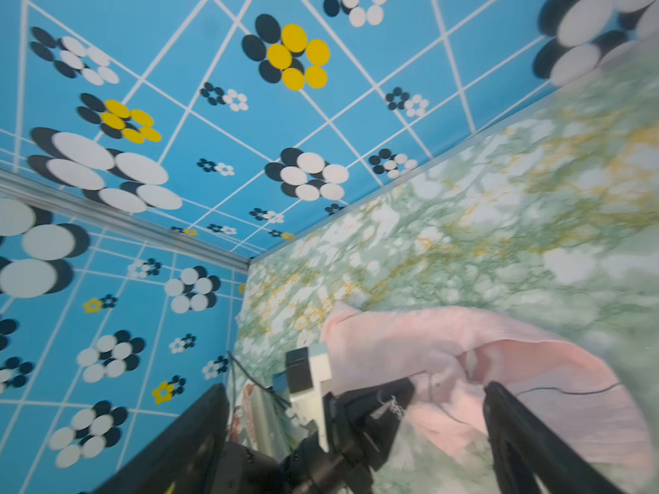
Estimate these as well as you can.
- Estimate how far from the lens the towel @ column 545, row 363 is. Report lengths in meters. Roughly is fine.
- The camera is 0.28 m from the towel @ column 545, row 363.
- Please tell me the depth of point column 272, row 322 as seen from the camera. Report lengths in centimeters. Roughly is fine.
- Its depth is about 68 cm.
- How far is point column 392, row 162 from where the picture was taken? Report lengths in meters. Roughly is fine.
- Close to 0.54 m.
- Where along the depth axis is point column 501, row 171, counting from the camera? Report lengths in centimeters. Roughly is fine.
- Looks like 38 cm.
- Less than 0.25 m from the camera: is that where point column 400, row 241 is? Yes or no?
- No.
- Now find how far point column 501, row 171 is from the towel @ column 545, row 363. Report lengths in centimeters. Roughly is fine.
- About 24 cm.
